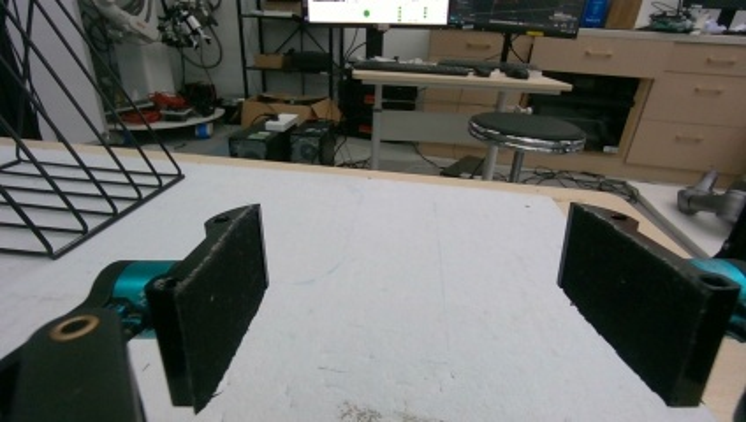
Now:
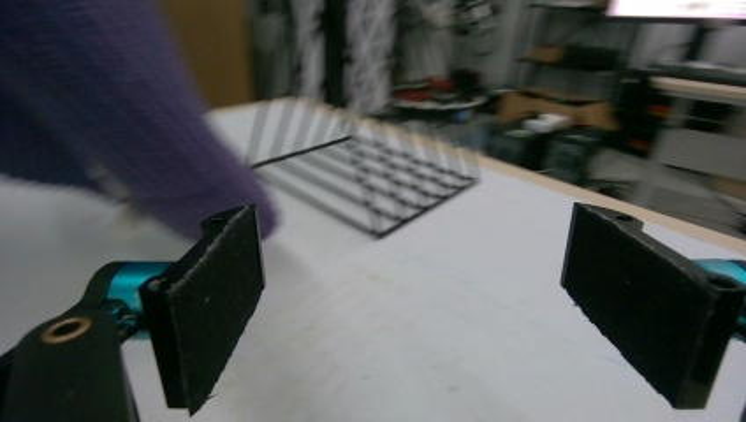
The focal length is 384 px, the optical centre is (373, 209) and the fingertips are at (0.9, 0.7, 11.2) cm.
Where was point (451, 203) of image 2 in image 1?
[152, 202]
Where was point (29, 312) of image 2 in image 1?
out of view
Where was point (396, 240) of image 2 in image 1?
[81, 253]
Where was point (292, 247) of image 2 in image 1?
out of view
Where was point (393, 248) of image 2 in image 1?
[76, 262]
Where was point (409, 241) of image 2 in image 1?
[98, 250]
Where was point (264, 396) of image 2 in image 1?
out of view
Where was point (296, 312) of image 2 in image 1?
out of view
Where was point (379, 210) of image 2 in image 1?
[53, 227]
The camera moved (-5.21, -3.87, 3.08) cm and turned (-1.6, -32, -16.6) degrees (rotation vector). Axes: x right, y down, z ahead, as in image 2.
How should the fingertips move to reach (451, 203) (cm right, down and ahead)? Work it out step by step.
In image 1: (152, 202)
Lens distortion: small
With the camera's turn undone = (152, 202) rotated by (1.6, 32, 16.6) degrees = (395, 167)
Shift in x = 395 - 451 = -56 px
Pixels from centre = 395 - 373 = 22 px
Depth = (focal length * move right - pixels from centre * move ahead) / shift = (384 * (-5.21) - 22 * 3.08) / (-56) = (-2000.64 - 67.76) / (-56) = -2068.4 / (-56) = 36.9 cm
Right of the camera = (x - centre x) * depth / focal length = (451 - 373) * 36.9 / 384 = 7.5 cm
Down from the camera = (y - centre y) * depth / focal length = (203 - 209) * 36.9 / 384 = -0.6 cm
From the fingertips = (right, down, depth) - fingertips = (7.5, -0.6, 36.9) - (0.9, 0.7, 11.2) = (6.6, -1.3, 25.7) cm
If I closed now, would that point be between the fingertips? no
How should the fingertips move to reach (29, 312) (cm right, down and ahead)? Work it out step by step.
In image 1: out of view, so can't triangulate
Estimated depth ~ 22.5 cm
Right of the camera ~ -20.4 cm
Down from the camera ~ 6.1 cm
From the fingertips = (right, down, depth) - fingertips = (-20.4, 6.1, 22.5) - (0.9, 0.7, 11.2) = (-21.3, 5.4, 11.3) cm
If I closed now, would that point be between the fingertips? no
